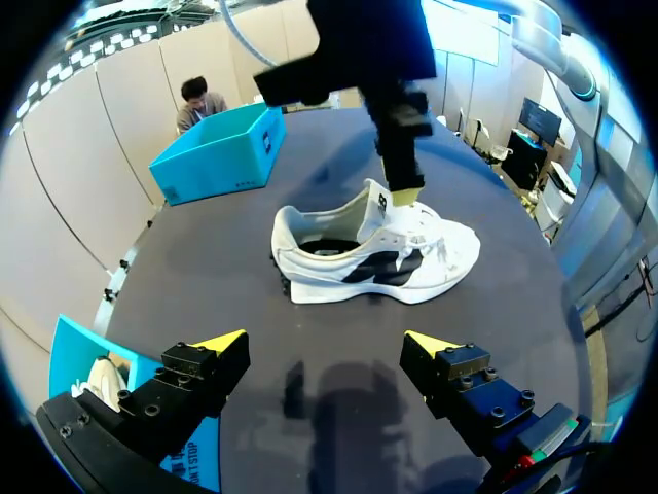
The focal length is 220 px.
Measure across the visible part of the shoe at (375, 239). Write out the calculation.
Physical size ≈ 13.4 cm
Opposite edges: (375, 182), (375, 292)
Apparent size = 292 − 182 = 110 px
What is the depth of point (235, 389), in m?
0.214
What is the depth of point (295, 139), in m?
0.646
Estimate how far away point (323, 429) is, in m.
0.182
